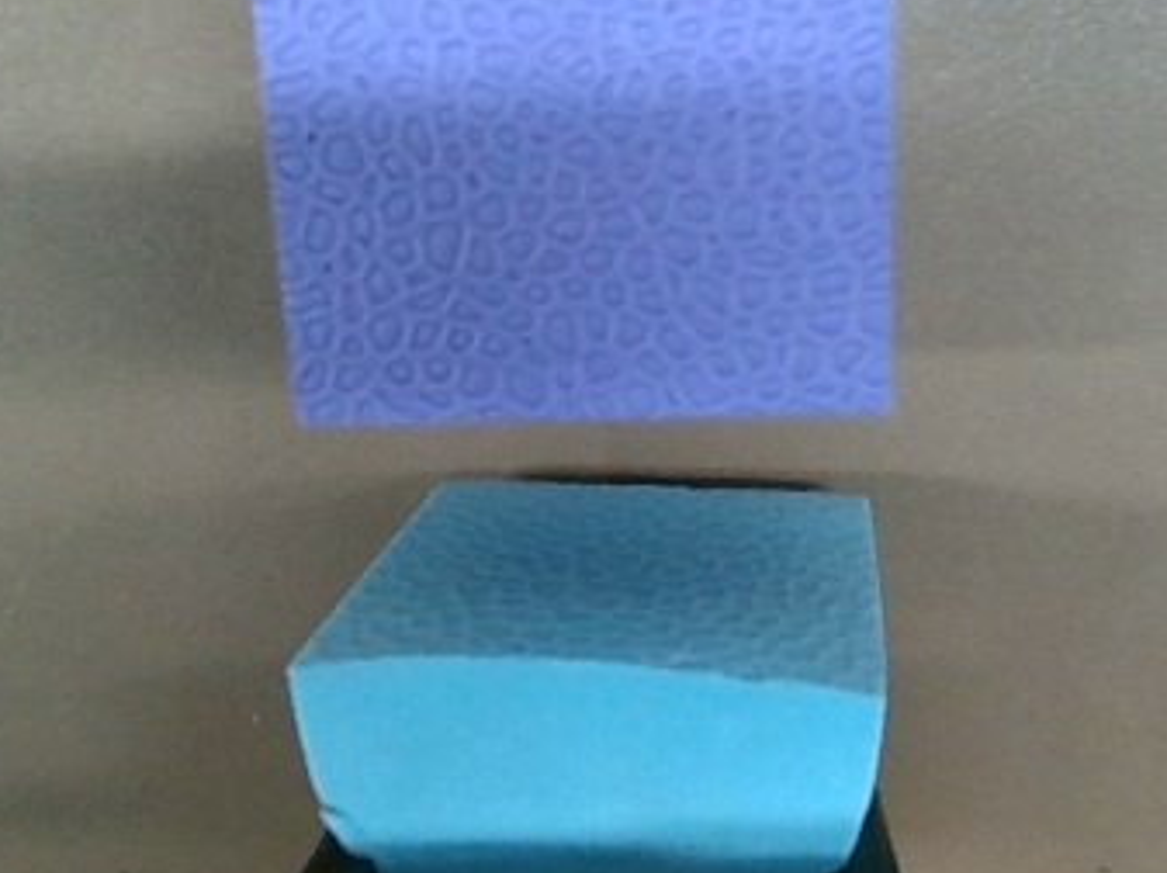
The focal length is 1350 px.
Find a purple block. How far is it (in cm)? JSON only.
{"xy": [576, 22], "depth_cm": 13.0}
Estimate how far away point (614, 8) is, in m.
0.130
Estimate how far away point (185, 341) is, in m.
0.194
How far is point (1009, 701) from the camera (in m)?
0.202
